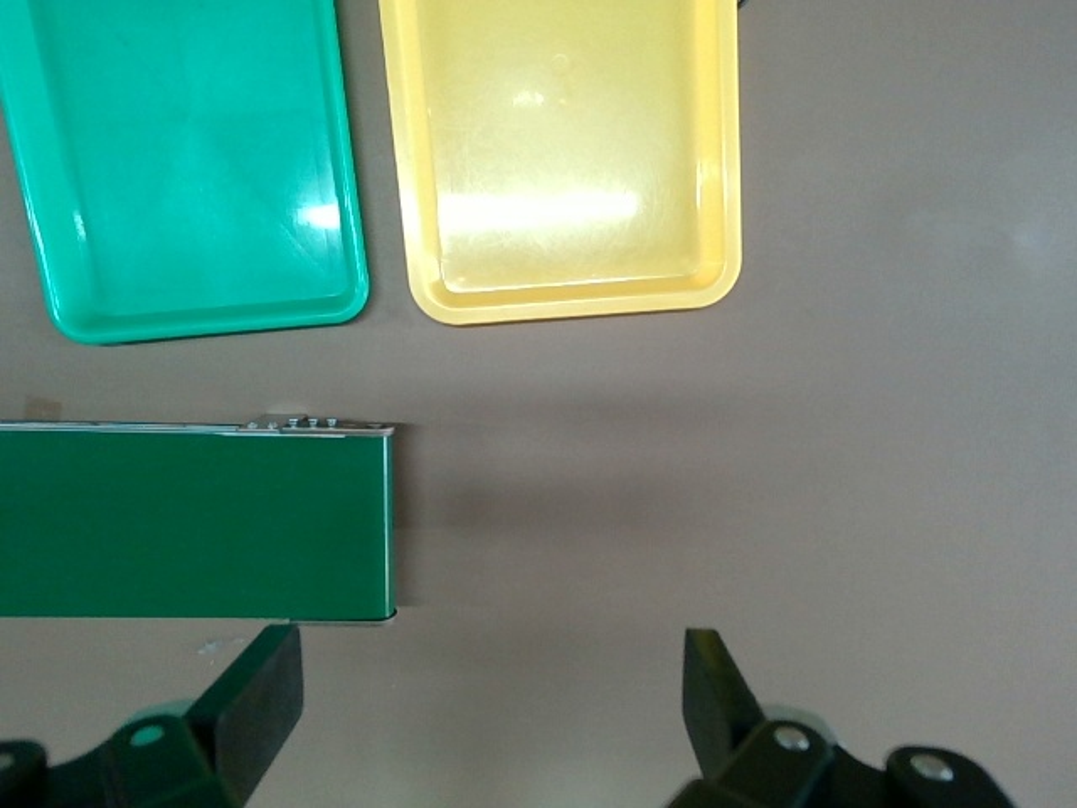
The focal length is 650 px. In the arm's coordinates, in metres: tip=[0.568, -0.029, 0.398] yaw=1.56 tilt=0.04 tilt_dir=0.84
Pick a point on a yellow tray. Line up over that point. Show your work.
Yellow tray: at (562, 154)
Spot straight below the gripper: (511, 410)
Error right in the image ≈ 0.045 m
Error up in the image ≈ 0.208 m
Image right, in the arm's axes = (cos(yaw), sin(yaw)) = (cos(1.56), sin(1.56)) = (0.011, 1.000)
Image up, in the arm's axes = (-sin(yaw), cos(yaw)) = (-1.000, 0.011)
Move = error right × image right + error up × image up = 0.045 × (0.011, 1.000) + 0.208 × (-1.000, 0.011) = (-0.208, 0.047) m
Target = tip + move = (0.568, -0.029) + (-0.208, 0.047) = (0.360, 0.018) m
Length of the move = √((-0.208)² + 0.047²) = 0.213 m
Lined up to begin with (within 0.02 m)? 0.213 ≥ 0.02, so no
